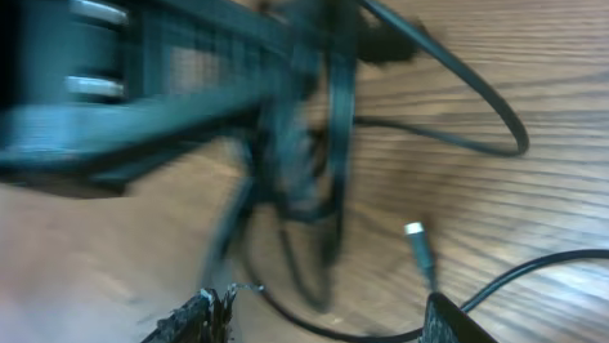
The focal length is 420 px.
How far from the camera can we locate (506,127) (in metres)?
0.261

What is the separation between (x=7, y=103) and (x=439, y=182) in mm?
242

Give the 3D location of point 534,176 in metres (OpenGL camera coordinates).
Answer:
(0.139, -0.003, -0.242)

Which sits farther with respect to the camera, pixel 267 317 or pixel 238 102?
pixel 267 317

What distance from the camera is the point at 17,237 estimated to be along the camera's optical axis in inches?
27.50

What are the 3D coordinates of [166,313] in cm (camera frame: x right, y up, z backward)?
(-13.2, -13.7, -41.4)

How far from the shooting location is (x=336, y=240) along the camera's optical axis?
31.7 centimetres

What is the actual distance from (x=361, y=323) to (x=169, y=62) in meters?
0.228

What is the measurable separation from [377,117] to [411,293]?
0.440 ft

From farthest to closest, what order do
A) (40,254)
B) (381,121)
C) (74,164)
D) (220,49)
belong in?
(40,254)
(381,121)
(220,49)
(74,164)

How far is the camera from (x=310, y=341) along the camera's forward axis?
30.6 centimetres

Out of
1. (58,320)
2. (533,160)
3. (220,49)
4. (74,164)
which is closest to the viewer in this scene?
(74,164)

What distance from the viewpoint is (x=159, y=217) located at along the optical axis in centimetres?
47.1

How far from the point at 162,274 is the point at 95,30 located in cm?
36.8

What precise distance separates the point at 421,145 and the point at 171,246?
28.0 centimetres

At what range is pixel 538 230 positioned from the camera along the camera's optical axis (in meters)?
0.233

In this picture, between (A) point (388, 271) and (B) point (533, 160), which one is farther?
(A) point (388, 271)

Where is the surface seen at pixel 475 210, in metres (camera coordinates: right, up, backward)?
(0.108, -0.025, -0.258)

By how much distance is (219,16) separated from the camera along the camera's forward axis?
0.392 feet

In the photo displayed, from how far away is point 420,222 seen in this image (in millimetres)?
279

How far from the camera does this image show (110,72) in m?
0.108

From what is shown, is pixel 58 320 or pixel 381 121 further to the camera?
pixel 58 320
